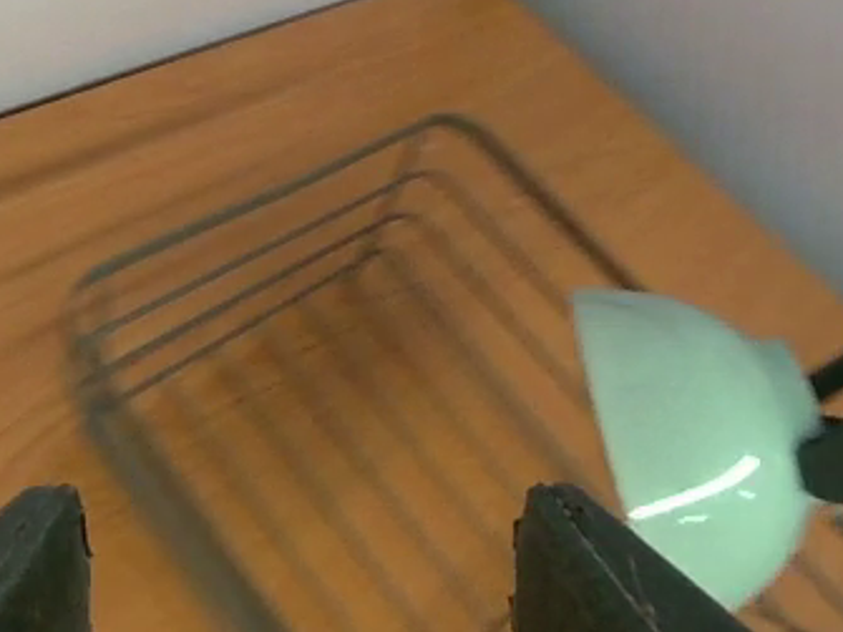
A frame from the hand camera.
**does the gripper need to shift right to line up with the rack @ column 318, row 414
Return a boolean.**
True

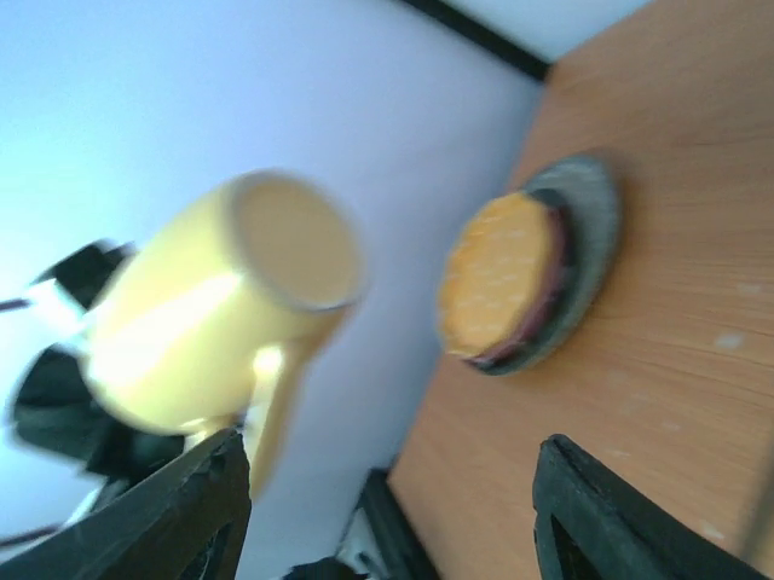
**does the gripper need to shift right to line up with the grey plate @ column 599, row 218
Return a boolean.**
True

